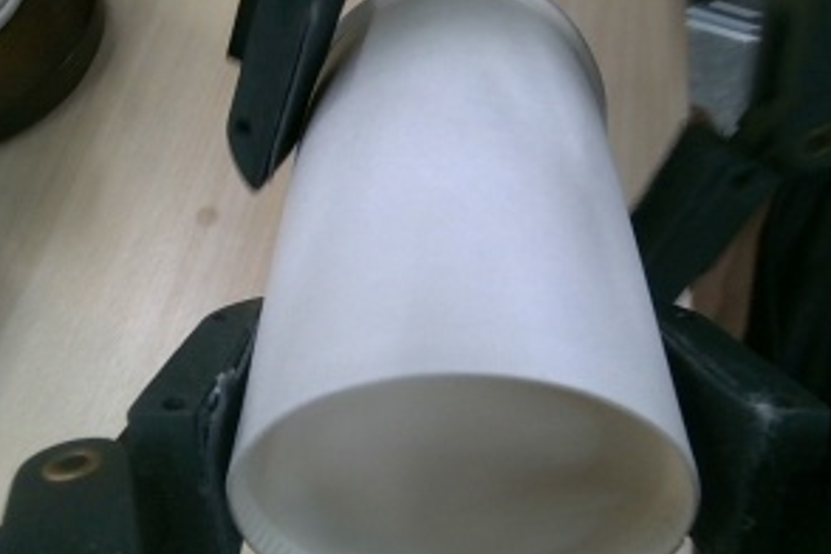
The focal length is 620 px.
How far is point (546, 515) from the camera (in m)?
0.071
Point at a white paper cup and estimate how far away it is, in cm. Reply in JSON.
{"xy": [462, 479], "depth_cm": 6.7}
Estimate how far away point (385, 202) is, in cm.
7.0
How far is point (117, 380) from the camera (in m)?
0.155
